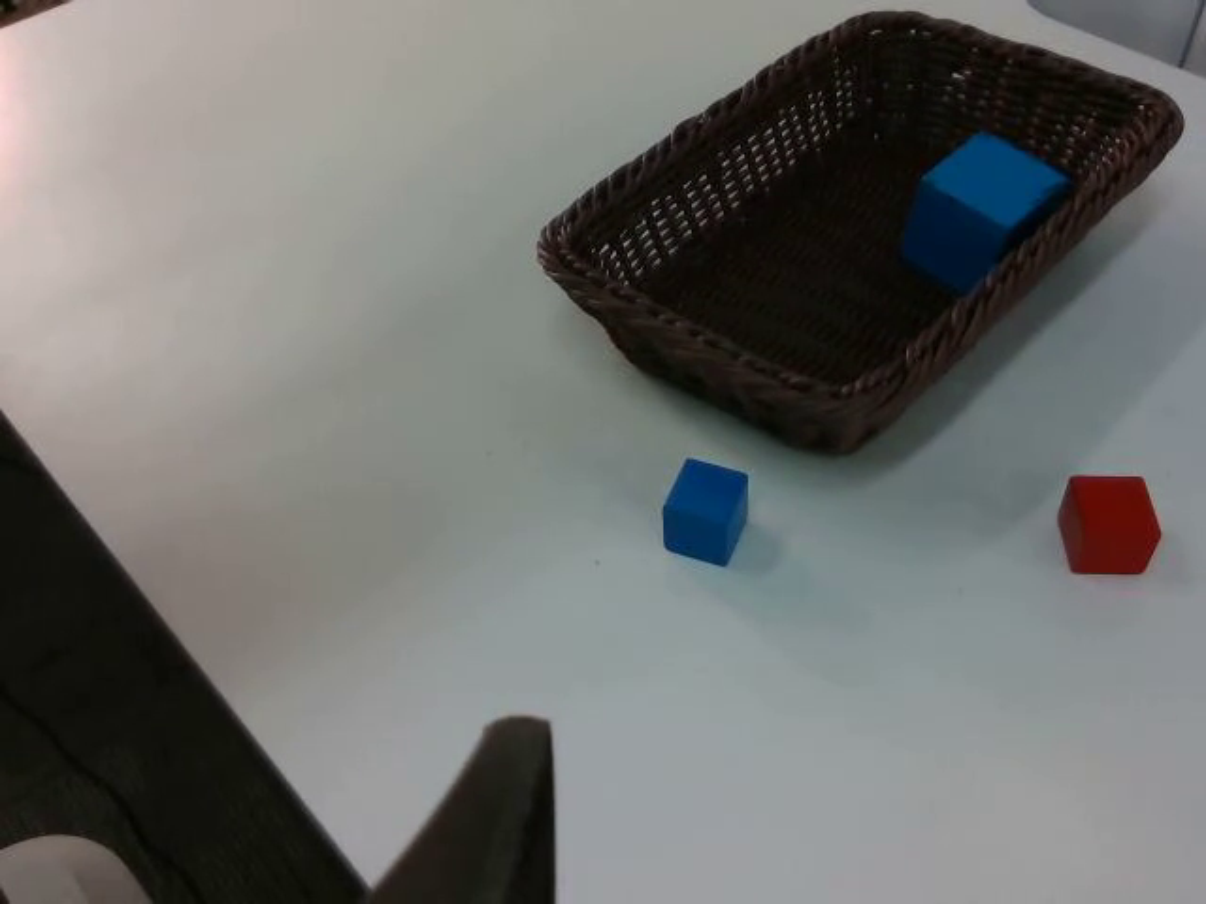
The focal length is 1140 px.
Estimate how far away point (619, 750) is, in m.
0.424
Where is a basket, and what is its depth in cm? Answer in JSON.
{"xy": [735, 255], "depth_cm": 60.0}
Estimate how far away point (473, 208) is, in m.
0.656
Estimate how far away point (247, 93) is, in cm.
74.9
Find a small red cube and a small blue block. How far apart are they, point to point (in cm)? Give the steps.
Small red cube: pixel (1107, 513), depth: about 45.4 cm
Small blue block: pixel (705, 507), depth: about 46.2 cm
Gap in the image plane: about 15.6 cm
Depth gap = 46.2 - 45.4 = 0.8 cm
Total distance = sqrt(gap in the image plane^2 + depth gap^2) = sqrt(15.6^2 + 0.8^2) = 15.6 cm
